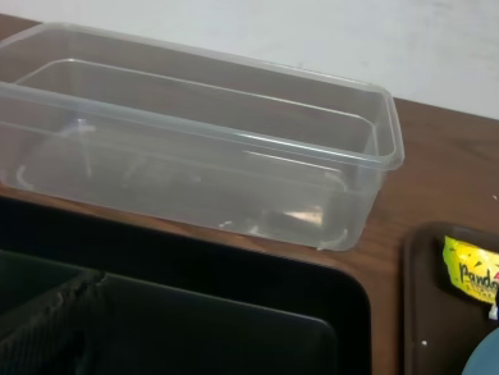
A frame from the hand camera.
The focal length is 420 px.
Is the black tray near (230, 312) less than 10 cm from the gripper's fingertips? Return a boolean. false
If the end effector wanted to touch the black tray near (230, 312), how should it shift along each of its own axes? left: 4.8 cm; down: 14.0 cm; forward: 12.3 cm
